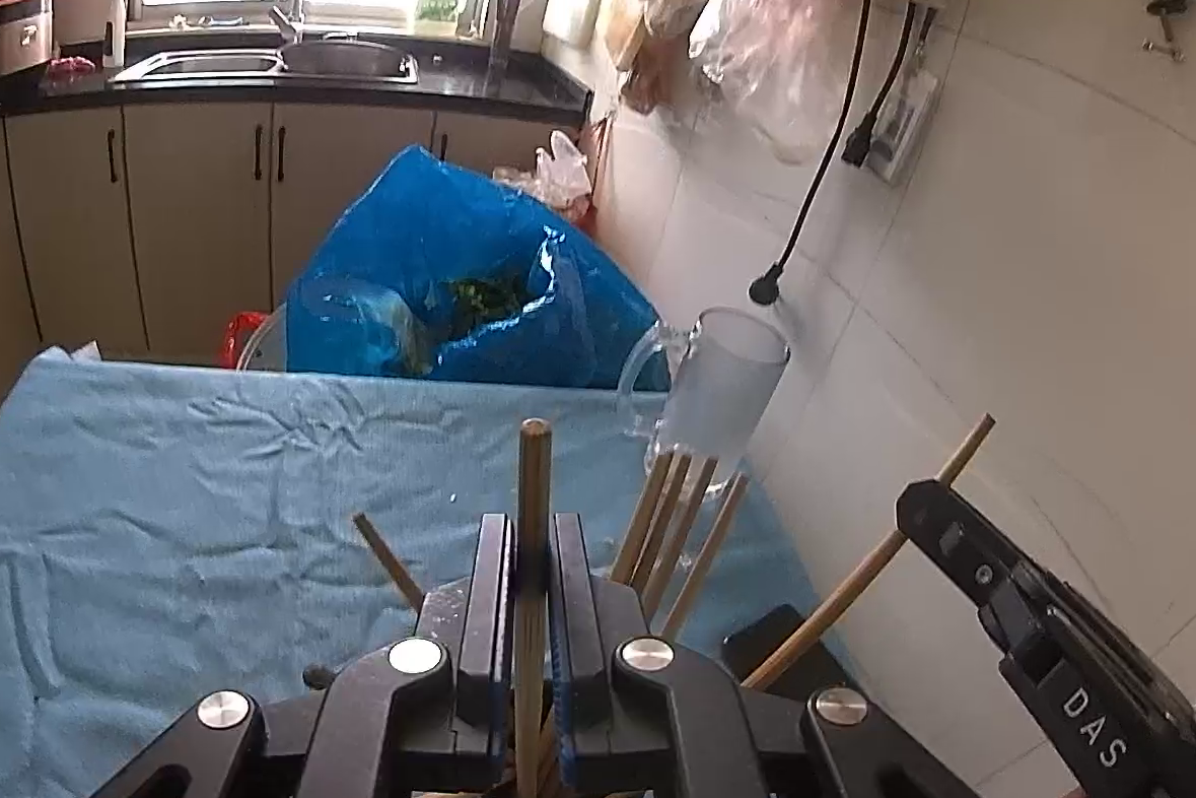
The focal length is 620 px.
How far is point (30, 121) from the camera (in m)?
1.031
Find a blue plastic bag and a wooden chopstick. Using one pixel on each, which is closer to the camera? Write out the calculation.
Blue plastic bag: pixel (370, 308), depth ≈ 75.0 cm
Wooden chopstick: pixel (393, 563), depth ≈ 20.4 cm
Comparison: 20.4 < 75.0
Closer to the camera: wooden chopstick
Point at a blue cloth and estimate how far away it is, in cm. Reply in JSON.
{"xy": [144, 541], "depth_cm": 36.7}
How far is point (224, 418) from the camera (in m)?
0.481
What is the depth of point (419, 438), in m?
0.517
